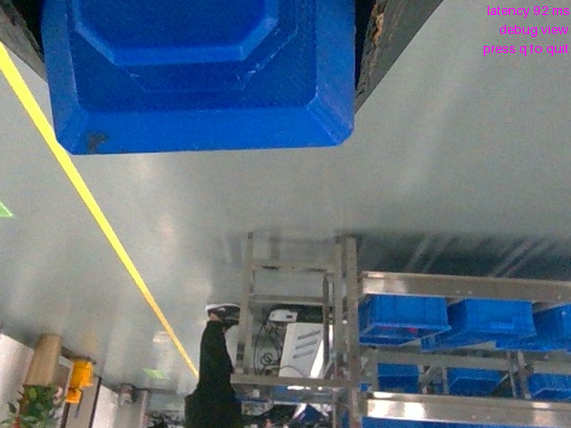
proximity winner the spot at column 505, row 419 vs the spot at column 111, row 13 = the spot at column 111, row 13
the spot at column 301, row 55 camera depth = 6.4 cm
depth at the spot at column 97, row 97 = 6.5 cm
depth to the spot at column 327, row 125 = 7.0 cm
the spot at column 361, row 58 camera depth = 7.6 cm
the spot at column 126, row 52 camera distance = 6.2 cm
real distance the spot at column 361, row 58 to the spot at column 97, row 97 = 4.0 cm
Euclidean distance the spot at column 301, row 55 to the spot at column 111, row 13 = 2.6 cm
